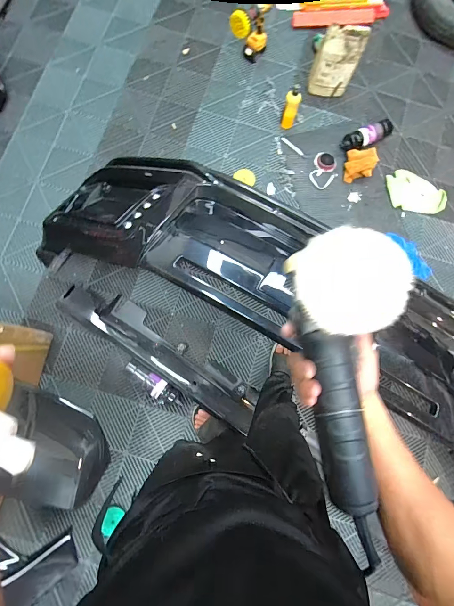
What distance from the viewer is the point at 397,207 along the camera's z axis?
140.4 centimetres

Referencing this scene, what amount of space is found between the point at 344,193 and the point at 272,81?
2.171ft

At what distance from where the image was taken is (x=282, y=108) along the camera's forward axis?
147.4cm

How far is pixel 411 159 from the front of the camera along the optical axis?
4.723 feet

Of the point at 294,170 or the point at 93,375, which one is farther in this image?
the point at 294,170

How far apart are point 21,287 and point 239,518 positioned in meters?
1.347

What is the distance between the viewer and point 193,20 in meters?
1.510

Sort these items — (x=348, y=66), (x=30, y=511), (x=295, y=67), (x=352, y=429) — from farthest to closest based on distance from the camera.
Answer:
1. (x=295, y=67)
2. (x=348, y=66)
3. (x=30, y=511)
4. (x=352, y=429)

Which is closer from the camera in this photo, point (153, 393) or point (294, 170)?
point (153, 393)

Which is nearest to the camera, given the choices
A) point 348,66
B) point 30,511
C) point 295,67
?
point 30,511

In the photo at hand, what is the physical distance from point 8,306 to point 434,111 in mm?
2133

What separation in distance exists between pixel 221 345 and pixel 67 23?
1757mm

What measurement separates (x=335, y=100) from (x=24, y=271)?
1.624 metres

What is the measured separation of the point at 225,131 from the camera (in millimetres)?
1456

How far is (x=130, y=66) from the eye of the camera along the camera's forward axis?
1498 millimetres

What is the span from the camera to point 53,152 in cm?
141.4

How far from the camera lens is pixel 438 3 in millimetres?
1453

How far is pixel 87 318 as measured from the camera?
1.293 meters

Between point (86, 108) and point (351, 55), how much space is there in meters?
1.203

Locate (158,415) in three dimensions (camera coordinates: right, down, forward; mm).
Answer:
(-275, 454, 1249)

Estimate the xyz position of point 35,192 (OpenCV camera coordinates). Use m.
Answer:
(-0.855, -0.494, 1.377)

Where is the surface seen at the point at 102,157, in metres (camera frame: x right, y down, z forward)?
(-0.574, -0.672, 1.425)
